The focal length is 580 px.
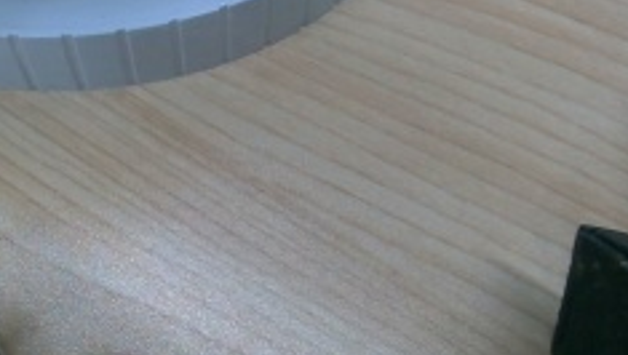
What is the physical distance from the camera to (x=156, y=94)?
116 millimetres

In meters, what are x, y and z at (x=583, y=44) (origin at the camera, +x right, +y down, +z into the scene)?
(0.057, -0.029, 0.137)

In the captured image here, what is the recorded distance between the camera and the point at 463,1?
140 millimetres

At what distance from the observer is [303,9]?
0.125 m

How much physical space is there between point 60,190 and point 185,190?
0.078 ft

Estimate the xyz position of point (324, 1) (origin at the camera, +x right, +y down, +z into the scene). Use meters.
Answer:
(0.002, -0.038, 0.129)

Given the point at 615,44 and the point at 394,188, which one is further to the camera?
the point at 615,44

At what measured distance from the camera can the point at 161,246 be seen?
0.100m

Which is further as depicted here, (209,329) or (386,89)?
(386,89)

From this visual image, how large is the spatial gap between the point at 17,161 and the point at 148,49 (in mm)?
33

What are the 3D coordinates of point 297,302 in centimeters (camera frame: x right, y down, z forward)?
(-0.3, 2.1, 9.9)

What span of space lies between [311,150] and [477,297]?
0.130 ft

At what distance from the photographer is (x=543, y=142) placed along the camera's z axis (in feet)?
0.402

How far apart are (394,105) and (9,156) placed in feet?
0.253

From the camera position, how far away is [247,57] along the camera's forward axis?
124 millimetres

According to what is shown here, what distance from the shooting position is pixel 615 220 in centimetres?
11.6

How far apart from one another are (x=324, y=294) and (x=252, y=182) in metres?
0.025

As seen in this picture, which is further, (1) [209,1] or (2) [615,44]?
(2) [615,44]

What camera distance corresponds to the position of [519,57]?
133mm

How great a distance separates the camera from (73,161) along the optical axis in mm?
106

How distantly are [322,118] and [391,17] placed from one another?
0.106 feet
